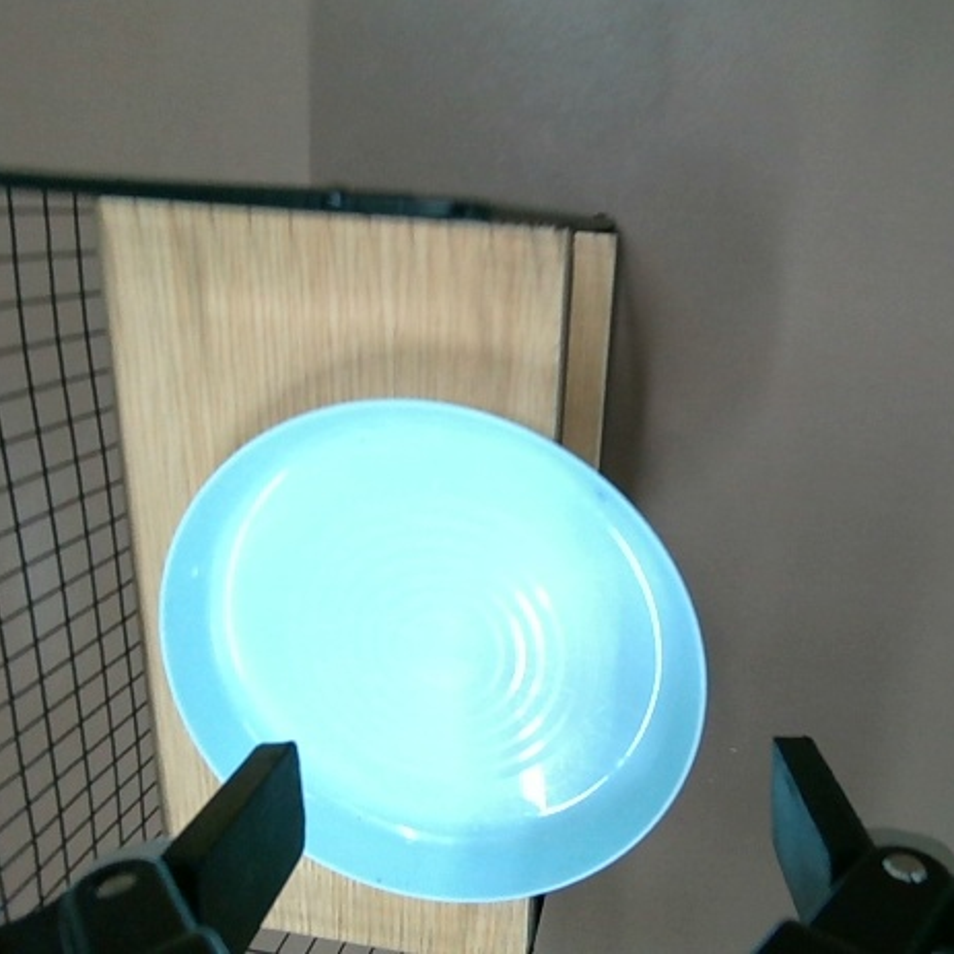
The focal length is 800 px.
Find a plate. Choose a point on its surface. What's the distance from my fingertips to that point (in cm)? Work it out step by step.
Where the fingertips would meet: pixel (537, 753), depth ≈ 16.4 cm
Plate: pixel (413, 594), depth ≈ 26.7 cm
Ahead = object depth - fingertip depth = 26.7 - 16.4 = 10.3 cm
Right of the fingertips ≈ -4.9 cm
Down from the fingertips ≈ -1.6 cm
Straight-line distance = sqrt(ahead^2 + right^2 + down^2) = sqrt(10.3^2 + (-4.9)^2 + (-1.6)^2) = 11.5 cm
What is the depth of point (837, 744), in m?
0.452
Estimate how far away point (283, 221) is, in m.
0.243
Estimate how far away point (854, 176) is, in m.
0.366
